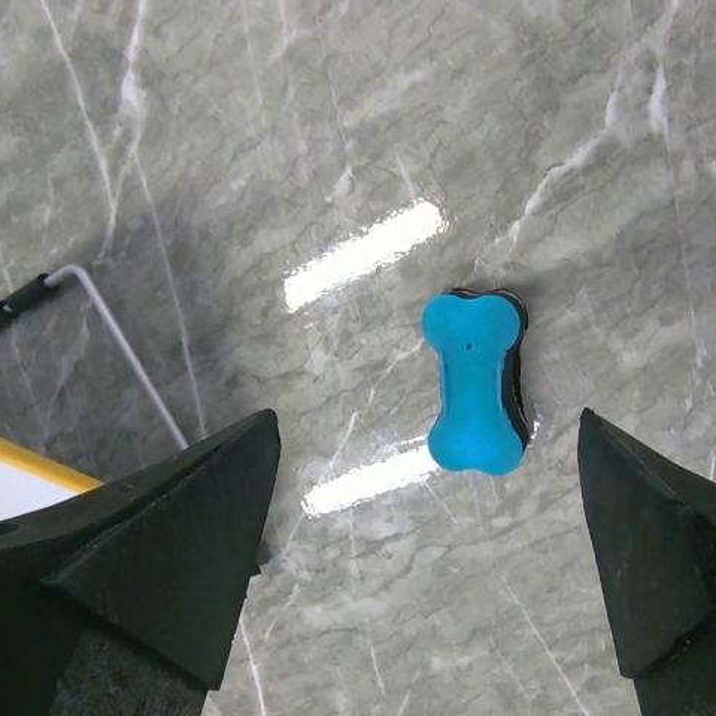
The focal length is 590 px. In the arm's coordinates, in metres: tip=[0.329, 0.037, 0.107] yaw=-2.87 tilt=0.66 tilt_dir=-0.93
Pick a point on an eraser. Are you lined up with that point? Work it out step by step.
Eraser: at (475, 384)
Going straight down, the gripper lands at: (489, 351)
Error right in the picture: about -0.006 m
Error up in the picture: about -0.013 m
Picture right, in the arm's axes = (cos(yaw), sin(yaw)) = (cos(-2.87), sin(-2.87)) = (-0.963, -0.268)
Picture up, in the arm's axes = (-sin(yaw), cos(yaw)) = (0.268, -0.963)
Move = error right * picture right + error up * picture up = -0.006 * (-0.963, -0.268) + (-0.013) * (0.268, -0.963) = (0.002, 0.014) m
Target = tip + move = (0.329, 0.037) + (0.002, 0.014) = (0.331, 0.051) m
Length of the move = sqrt(0.002^2 + 0.014^2) = 0.014 m
Lined up (within 0.02 m)? 0.014 < 0.02, so yes
